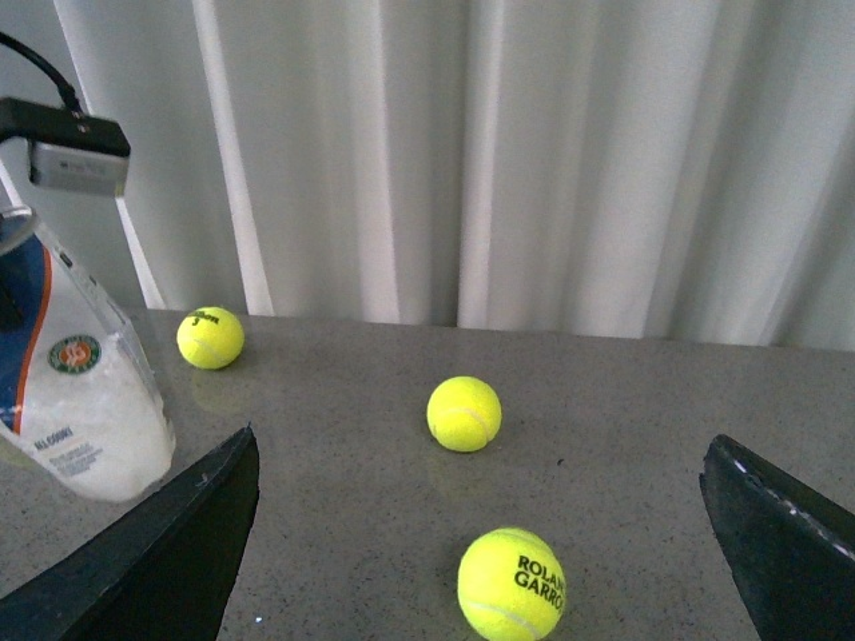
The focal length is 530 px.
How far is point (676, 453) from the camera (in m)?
0.491
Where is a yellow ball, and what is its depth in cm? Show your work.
Position in the image: (209, 339)
Edges: (177, 338), (243, 338)
Size in pixels = 243 − 177 = 66 px
Actual size ≈ 6.9 cm
Distance = focal length × actual size ÷ size in pixels = 530 × 6.9 ÷ 66 = 55.4 cm
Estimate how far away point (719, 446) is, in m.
0.095
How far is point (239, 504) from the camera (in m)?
0.090
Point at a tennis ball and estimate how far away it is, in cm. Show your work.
Position in the image: (512, 590)
Edges: (458, 584), (564, 584)
Size in pixels = 564 − 458 = 106 px
Actual size ≈ 6.3 cm
Distance = focal length × actual size ÷ size in pixels = 530 × 6.3 ÷ 106 = 31.5 cm
